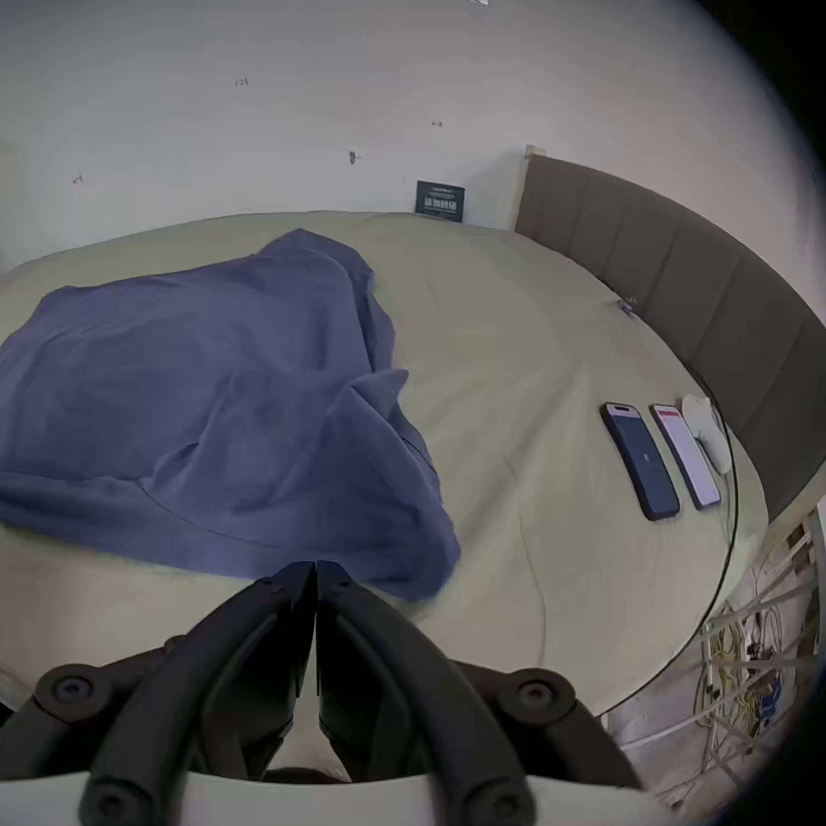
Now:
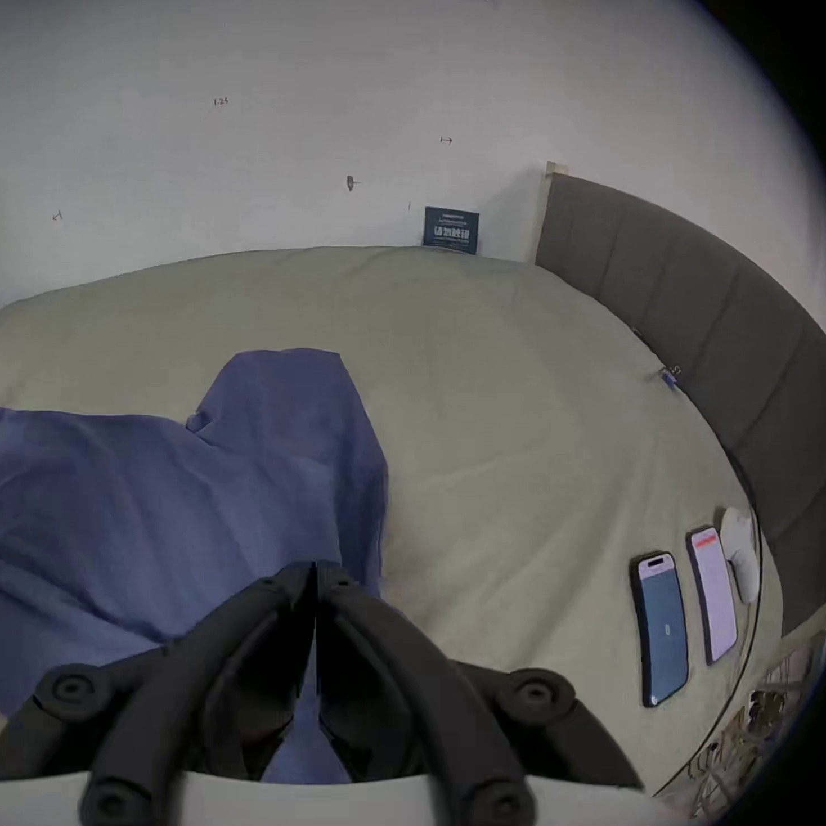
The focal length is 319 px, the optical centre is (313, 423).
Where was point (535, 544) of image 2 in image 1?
[519, 375]
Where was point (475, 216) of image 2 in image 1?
[461, 190]
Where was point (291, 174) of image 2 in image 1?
[300, 148]
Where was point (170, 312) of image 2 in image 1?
[202, 249]
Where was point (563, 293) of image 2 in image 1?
[536, 249]
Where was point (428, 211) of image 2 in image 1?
[419, 184]
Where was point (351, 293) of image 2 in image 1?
[357, 238]
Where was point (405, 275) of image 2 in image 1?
[401, 230]
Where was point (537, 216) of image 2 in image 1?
[516, 191]
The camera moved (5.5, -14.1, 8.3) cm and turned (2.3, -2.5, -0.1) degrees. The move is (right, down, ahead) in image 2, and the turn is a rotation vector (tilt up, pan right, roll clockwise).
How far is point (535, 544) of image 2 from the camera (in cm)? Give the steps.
Match in image 1: (519, 375)
Lens distortion: too large to triangulate
Estimated depth: about 20.9 cm
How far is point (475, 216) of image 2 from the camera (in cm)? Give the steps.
Match in image 1: (461, 190)
Lens distortion: too large to triangulate
Estimated depth: about 75.1 cm
